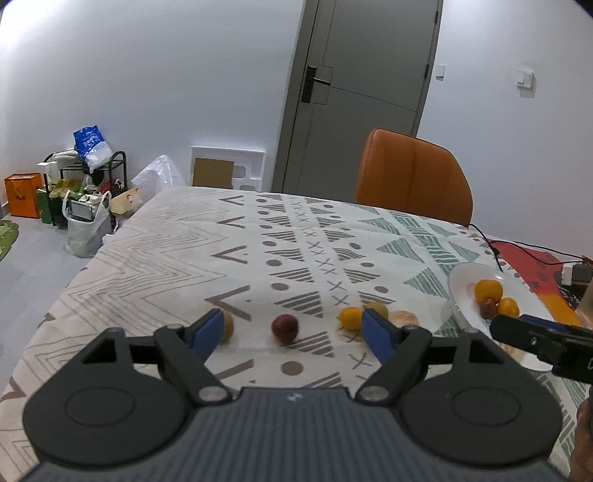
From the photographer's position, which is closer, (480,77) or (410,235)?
(410,235)

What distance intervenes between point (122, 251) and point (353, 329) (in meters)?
0.278

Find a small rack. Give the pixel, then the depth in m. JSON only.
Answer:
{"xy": [82, 185], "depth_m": 1.375}

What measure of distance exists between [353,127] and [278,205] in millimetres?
1355

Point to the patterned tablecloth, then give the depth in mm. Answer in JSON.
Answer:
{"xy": [185, 251], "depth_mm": 316}

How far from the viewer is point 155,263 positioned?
284 mm

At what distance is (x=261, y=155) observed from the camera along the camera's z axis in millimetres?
1607

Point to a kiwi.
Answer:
[227,326]

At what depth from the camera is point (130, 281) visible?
0.822 feet

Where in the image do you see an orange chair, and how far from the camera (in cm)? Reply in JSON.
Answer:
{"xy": [413, 177], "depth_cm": 82.0}

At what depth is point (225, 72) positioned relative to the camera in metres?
1.332

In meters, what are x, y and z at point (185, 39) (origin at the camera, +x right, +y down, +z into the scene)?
(-0.639, -1.218, 1.180)

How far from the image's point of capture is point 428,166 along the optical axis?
81.1cm

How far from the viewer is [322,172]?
171.5 cm

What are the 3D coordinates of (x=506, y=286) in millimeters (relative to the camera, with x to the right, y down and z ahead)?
(323, 59, 326)

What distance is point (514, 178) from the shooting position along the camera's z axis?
861 mm

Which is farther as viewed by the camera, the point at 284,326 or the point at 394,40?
the point at 394,40

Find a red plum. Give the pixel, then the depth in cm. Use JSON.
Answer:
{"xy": [284, 328], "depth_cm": 22.6}

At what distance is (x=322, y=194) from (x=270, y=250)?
1.501 meters

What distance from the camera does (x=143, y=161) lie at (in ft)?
5.027

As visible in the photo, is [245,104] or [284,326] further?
[245,104]

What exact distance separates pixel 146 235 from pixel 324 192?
1549mm
